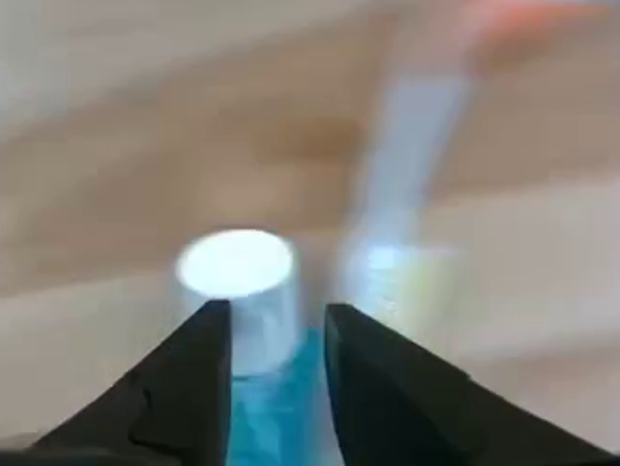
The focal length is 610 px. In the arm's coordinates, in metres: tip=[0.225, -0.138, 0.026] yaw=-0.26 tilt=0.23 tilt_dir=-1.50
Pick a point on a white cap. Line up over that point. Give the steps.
White cap: pixel (237, 264)
Where the gripper would land: (269, 278)
Error right in the image ~ -0.007 m
Error up in the image ~ 0.001 m
Image right, in the arm's axes = (cos(yaw), sin(yaw)) = (cos(-0.26), sin(-0.26)) = (0.966, -0.257)
Image up, in the arm's axes = (-sin(yaw), cos(yaw)) = (0.257, 0.966)
Move = error right * image right + error up * image up = -0.007 * (0.966, -0.257) + 0.001 * (0.257, 0.966) = (-0.007, 0.003) m
Target = tip + move = (0.225, -0.138) + (-0.007, 0.003) = (0.218, -0.135) m
Length of the move = sqrt((-0.007)**2 + 0.003**2) = 0.008 m
Lined up before the move (within 0.02 m)? 0.008 < 0.02, so yes
